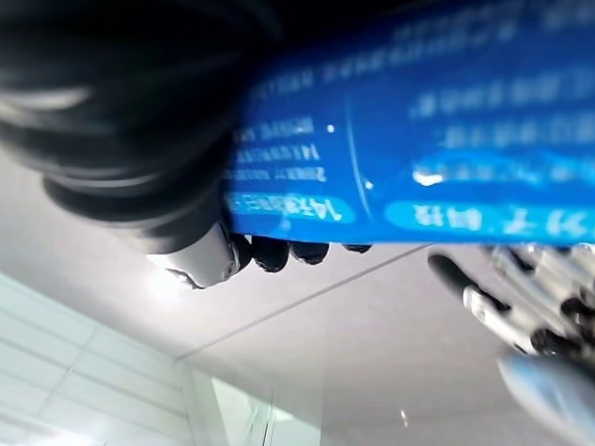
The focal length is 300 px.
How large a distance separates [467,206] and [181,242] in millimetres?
84

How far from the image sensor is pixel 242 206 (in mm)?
98

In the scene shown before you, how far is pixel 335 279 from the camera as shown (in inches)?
34.22

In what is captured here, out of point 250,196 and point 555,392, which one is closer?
point 250,196

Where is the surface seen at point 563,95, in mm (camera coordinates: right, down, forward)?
(45, -22, 53)

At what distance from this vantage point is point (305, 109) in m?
0.07

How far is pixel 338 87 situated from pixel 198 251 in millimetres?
73

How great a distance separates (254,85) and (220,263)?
7.4 cm

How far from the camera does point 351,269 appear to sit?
840 millimetres

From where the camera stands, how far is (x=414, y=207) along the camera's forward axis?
81mm

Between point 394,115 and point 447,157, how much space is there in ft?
0.05

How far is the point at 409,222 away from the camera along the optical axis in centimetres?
8.5

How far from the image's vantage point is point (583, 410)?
0.13 meters

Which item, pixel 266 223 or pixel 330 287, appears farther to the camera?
pixel 330 287

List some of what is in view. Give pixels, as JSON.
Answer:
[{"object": "tube", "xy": [421, 166]}]

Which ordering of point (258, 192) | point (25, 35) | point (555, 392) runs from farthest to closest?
point (555, 392) → point (258, 192) → point (25, 35)

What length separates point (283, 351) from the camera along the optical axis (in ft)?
3.80

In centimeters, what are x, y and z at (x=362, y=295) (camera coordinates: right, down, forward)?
(19.6, 22.1, 90.0)
